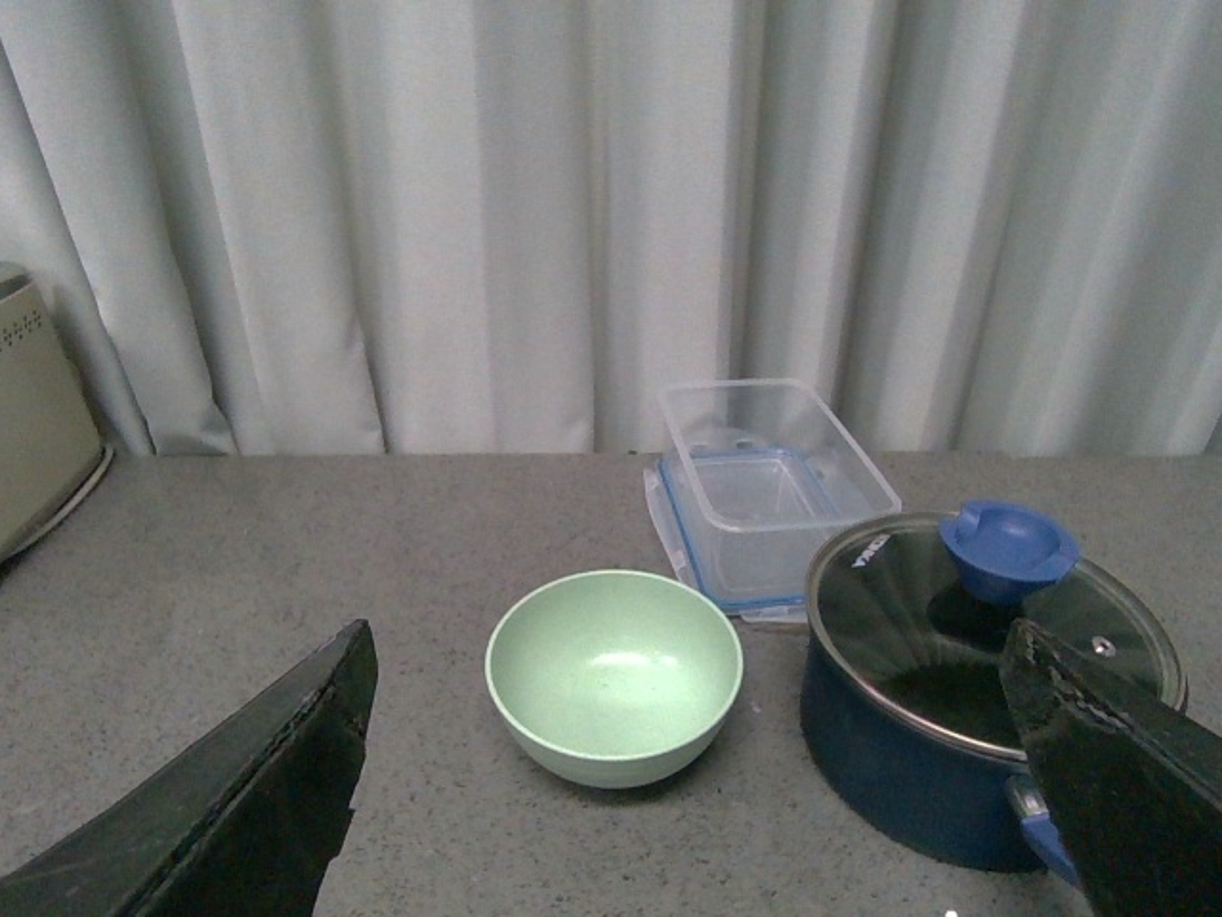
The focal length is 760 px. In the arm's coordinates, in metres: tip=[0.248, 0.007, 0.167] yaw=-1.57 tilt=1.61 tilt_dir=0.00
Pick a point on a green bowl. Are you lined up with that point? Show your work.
Green bowl: at (611, 673)
Spot straight below the gripper: below the picture
Gap right in the picture ≈ -0.016 m
Gap up in the picture ≈ 0.261 m
Picture right, in the arm's axes = (cos(yaw), sin(yaw)) = (cos(-1.57), sin(-1.57)) = (0.001, -1.000)
Picture up, in the arm's axes = (-sin(yaw), cos(yaw)) = (1.000, 0.001)
Move = gap right · picture right + gap up · picture up = -0.016 · (0.001, -1.000) + 0.261 · (1.000, 0.001) = (0.261, 0.016) m
New position = tip + move = (0.248, 0.007) + (0.261, 0.016) = (0.509, 0.023) m
Distance to move = √(0.261² + 0.016²) = 0.261 m
Lined up (within 0.02 m)? 0.261 ≥ 0.02, so no
